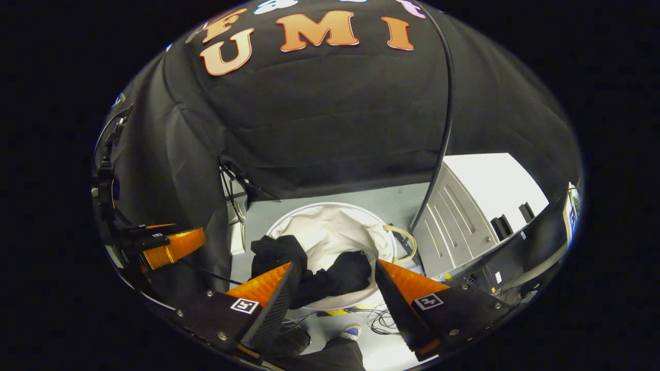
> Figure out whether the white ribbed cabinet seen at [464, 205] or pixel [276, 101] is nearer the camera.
The white ribbed cabinet seen at [464, 205]
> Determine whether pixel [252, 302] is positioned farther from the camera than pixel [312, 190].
No
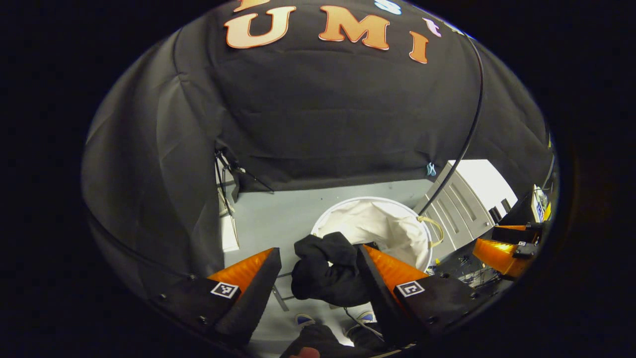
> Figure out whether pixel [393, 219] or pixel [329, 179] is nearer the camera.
Pixel [393, 219]
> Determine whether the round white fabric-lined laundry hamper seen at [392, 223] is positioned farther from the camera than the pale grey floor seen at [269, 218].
No
